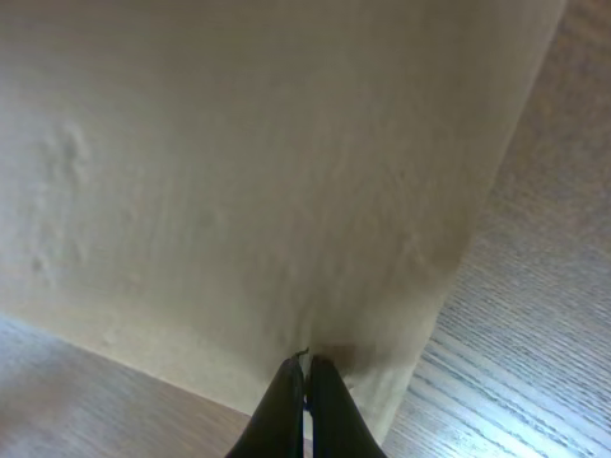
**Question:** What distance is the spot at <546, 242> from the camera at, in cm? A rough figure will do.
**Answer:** Roughly 18 centimetres from the viewpoint.

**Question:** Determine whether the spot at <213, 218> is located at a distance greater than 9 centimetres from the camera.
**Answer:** Yes.

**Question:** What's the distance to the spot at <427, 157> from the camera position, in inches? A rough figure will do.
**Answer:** That's 7 inches.

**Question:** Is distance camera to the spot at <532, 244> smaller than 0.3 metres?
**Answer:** Yes.

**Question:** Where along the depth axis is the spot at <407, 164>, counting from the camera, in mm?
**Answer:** Somewhere near 182 millimetres.

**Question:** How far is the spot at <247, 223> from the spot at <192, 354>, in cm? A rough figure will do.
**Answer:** Just about 8 centimetres.

